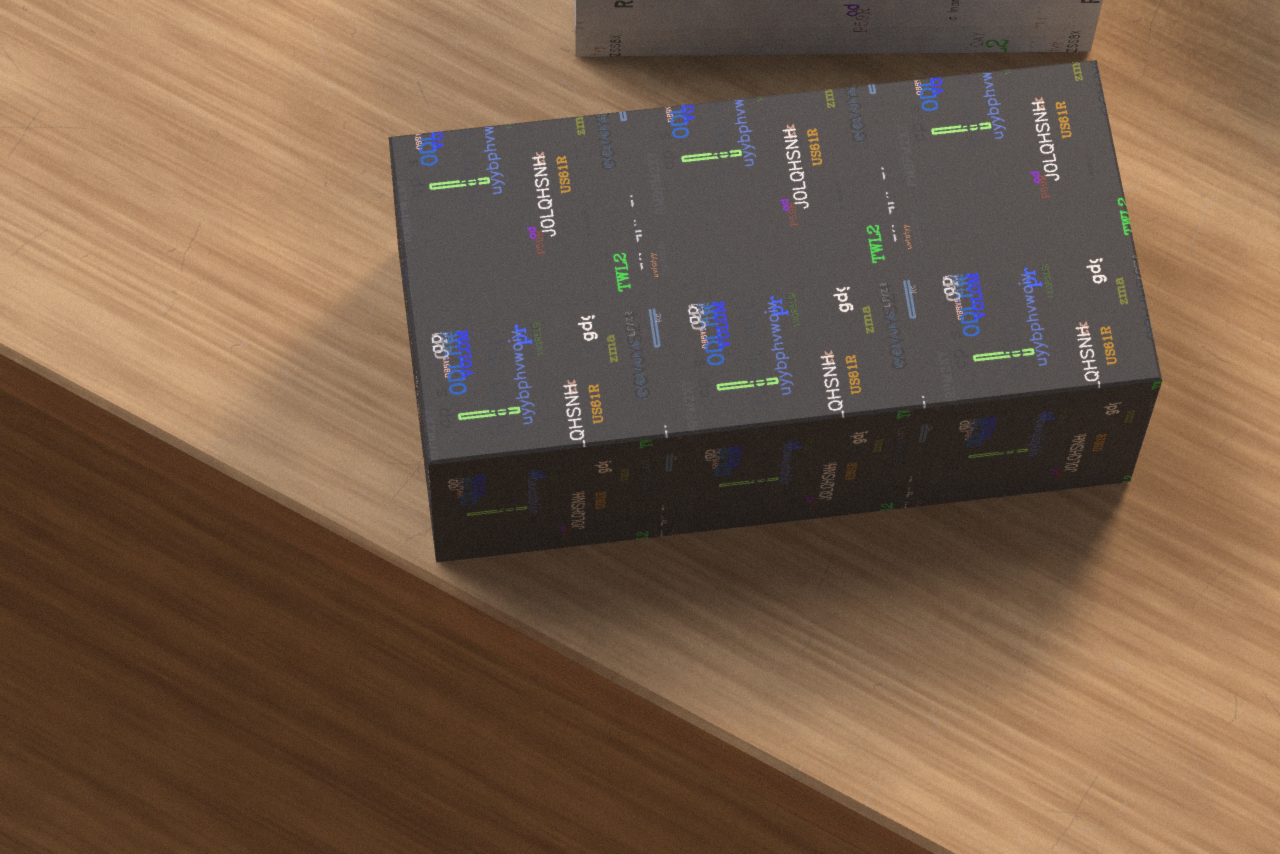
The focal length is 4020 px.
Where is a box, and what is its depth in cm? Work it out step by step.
Location: (771, 309)
Edges: (410, 350), (1138, 265)
Size in the image = √((1138 − 410)² + (350 − 265)²) = 733 px
Physical size ≈ 18.3 cm
Depth = focal length × physical size ÷ size in the image = 4020 × 18.3 ÷ 733 = 100.4 cm
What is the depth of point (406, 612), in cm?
172.5
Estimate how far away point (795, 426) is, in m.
0.990
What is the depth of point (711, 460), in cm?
100.2
